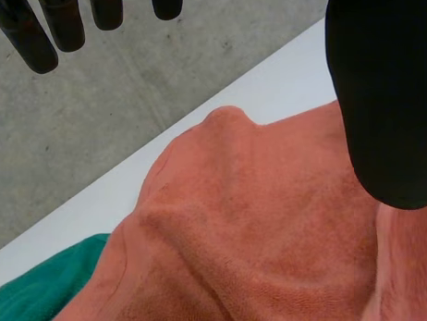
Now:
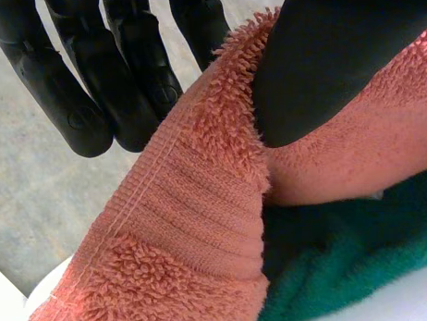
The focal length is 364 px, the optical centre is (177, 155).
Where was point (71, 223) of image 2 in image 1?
out of view
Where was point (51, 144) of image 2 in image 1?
out of view
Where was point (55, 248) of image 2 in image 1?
out of view
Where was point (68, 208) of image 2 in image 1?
out of view
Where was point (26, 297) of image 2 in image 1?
out of view
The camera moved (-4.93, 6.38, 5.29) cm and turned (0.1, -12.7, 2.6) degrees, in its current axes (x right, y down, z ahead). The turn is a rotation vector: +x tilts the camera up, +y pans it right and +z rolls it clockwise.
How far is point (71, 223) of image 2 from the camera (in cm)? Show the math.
Match in image 1: out of view, so can't triangulate
Depth by eye ≈ 60.4 cm
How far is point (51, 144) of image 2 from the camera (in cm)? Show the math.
Match in image 1: out of view, so can't triangulate
Depth by eye ≈ 57.4 cm
